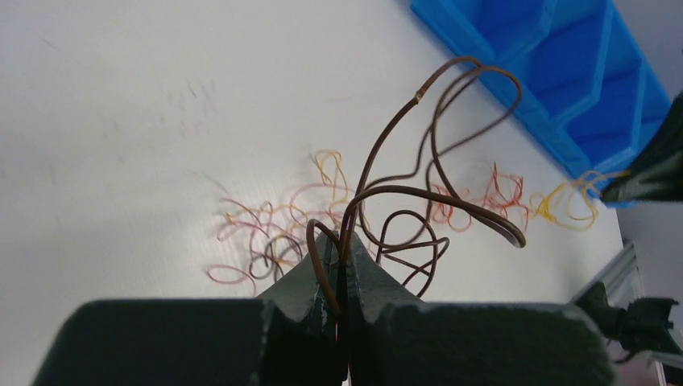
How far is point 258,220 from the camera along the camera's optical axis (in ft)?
1.165

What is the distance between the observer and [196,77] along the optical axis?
33.4cm

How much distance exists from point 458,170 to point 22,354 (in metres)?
0.511

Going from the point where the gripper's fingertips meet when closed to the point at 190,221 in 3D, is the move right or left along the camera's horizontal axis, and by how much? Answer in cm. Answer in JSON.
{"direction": "left", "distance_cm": 14.1}

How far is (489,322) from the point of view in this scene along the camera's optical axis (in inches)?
1.20

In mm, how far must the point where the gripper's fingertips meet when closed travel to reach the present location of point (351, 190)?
270

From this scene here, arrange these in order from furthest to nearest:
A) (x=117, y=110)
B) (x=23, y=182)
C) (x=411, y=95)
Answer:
1. (x=411, y=95)
2. (x=117, y=110)
3. (x=23, y=182)

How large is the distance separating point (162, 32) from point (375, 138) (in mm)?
254

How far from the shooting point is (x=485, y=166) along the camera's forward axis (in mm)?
554

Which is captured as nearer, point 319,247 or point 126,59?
point 319,247

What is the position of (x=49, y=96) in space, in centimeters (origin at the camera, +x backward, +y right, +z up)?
(-27.4, -23.3, 7.8)

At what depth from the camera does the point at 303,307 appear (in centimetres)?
7.0

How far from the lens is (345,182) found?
41.5cm

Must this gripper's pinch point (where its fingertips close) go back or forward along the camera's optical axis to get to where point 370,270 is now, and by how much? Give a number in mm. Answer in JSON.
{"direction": "back", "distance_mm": 54}

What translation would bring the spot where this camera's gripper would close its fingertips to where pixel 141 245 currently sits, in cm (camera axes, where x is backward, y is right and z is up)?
(-15.0, -17.4, -2.6)

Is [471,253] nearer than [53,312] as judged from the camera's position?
No

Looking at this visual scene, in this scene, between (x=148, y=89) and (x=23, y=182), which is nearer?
(x=23, y=182)

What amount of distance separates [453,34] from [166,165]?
404 millimetres

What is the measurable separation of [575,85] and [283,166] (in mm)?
497

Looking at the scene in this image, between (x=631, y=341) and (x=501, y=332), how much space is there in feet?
2.590

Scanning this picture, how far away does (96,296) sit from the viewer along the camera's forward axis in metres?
0.281

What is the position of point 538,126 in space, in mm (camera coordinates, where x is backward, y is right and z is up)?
(-583, 328, 115)

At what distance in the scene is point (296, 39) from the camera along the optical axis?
1.296 feet

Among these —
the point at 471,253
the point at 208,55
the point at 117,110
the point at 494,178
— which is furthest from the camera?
the point at 494,178

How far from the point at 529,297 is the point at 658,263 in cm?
50.7

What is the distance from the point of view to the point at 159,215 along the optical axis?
0.308 meters

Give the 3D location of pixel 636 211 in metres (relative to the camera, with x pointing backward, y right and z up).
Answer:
(-0.833, 0.711, -0.041)
